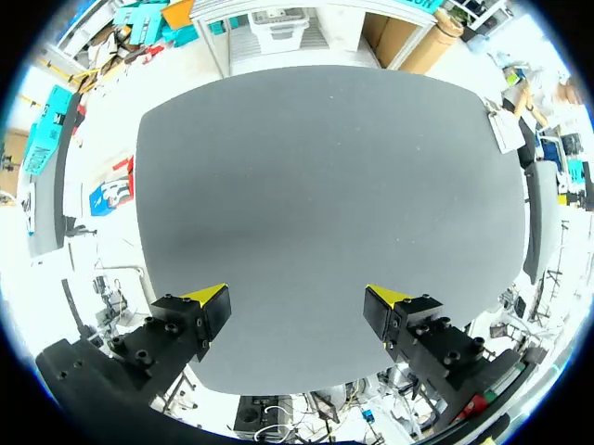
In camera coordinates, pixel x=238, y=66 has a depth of 89.5 cm.
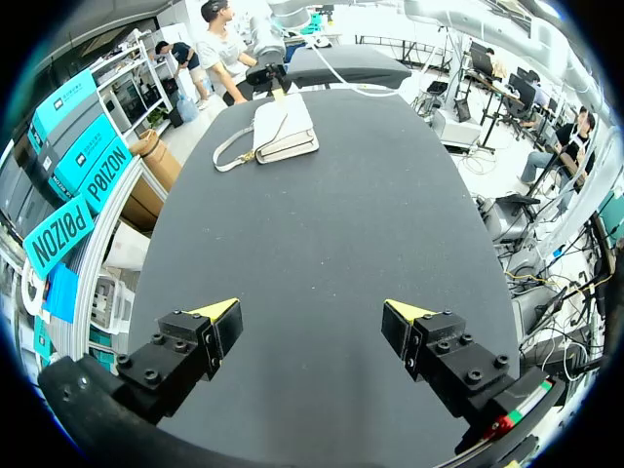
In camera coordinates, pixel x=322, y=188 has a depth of 36.8 cm.
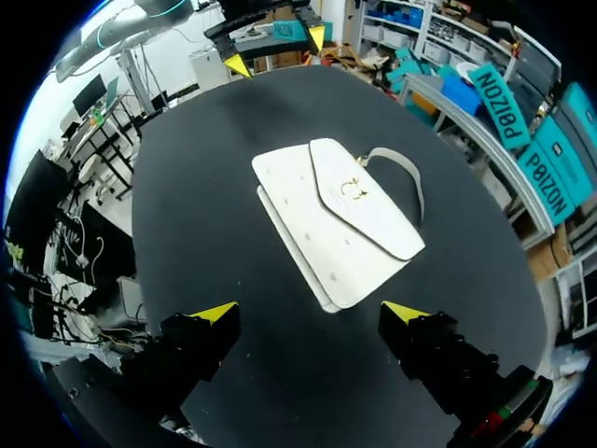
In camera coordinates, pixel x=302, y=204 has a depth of 20.1 cm.
